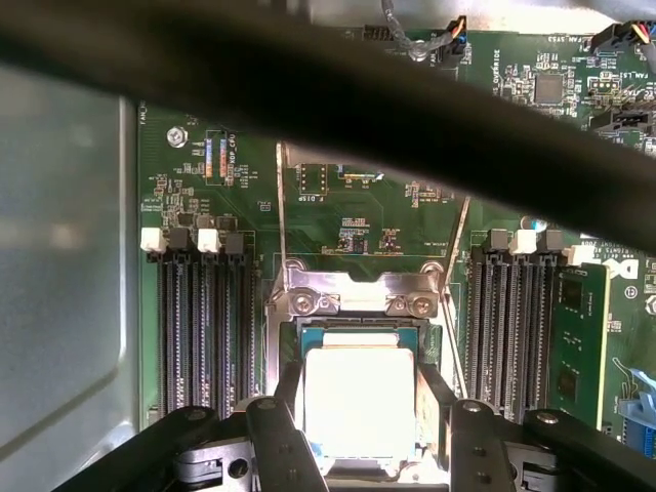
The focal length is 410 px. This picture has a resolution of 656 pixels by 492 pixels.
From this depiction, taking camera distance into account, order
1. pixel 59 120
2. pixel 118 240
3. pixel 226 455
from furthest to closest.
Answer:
1. pixel 118 240
2. pixel 59 120
3. pixel 226 455

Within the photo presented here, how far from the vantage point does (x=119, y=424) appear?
0.509 ft

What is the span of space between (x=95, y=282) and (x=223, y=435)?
2.90 inches

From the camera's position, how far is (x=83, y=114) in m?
0.129

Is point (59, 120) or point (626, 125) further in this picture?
point (626, 125)

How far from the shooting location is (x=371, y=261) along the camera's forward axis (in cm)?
16.2

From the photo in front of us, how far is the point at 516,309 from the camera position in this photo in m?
0.160

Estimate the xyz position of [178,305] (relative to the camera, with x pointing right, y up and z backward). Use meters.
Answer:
(-0.059, -0.022, -0.159)

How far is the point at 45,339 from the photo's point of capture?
0.374ft

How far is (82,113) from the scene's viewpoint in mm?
129

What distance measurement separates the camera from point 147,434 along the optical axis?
9.4 centimetres

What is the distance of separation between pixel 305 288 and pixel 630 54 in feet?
0.516

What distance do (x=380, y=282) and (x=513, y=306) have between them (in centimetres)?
5.3

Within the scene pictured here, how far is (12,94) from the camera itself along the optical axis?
0.099m

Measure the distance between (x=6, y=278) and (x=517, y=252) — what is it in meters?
0.154

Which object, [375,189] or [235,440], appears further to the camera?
[375,189]

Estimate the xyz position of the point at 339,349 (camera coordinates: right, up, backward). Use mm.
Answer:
(4, -38, -156)
